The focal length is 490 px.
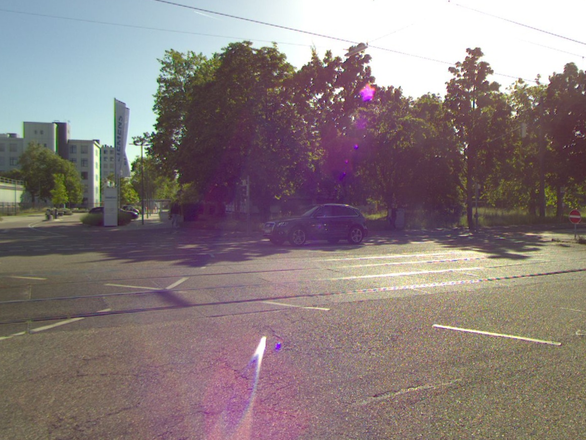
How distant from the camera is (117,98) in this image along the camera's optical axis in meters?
41.7

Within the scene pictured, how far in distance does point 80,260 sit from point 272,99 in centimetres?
2352

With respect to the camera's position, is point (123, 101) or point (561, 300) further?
point (123, 101)

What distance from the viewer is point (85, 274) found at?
32.2ft

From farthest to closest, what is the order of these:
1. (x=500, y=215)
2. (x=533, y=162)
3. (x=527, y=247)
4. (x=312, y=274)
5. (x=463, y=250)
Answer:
(x=533, y=162)
(x=500, y=215)
(x=527, y=247)
(x=463, y=250)
(x=312, y=274)

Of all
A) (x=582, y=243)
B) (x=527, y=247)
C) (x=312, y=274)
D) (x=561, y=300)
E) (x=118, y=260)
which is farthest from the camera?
(x=582, y=243)

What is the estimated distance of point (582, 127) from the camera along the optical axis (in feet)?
132

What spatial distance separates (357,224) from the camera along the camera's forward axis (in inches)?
810

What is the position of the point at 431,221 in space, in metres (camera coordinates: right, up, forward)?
(10.24, -0.14, 35.27)

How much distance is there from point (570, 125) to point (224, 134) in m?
31.5

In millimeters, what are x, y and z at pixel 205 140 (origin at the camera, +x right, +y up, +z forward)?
(-5320, 4674, 30243)

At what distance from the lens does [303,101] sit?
29824mm

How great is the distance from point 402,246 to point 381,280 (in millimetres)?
7107

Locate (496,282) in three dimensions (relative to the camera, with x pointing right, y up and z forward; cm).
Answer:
(387, -114, 909)

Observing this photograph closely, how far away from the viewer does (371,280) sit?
30.6ft

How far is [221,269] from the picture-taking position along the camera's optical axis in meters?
10.7

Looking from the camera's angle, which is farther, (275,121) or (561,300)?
(275,121)

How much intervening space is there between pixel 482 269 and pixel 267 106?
23.7 meters

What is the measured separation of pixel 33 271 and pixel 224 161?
76.2 feet

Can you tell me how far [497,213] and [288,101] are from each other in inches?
739

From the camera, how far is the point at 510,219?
38419 millimetres

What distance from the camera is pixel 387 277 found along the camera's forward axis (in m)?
9.43

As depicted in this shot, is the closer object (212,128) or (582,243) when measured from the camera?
(582,243)
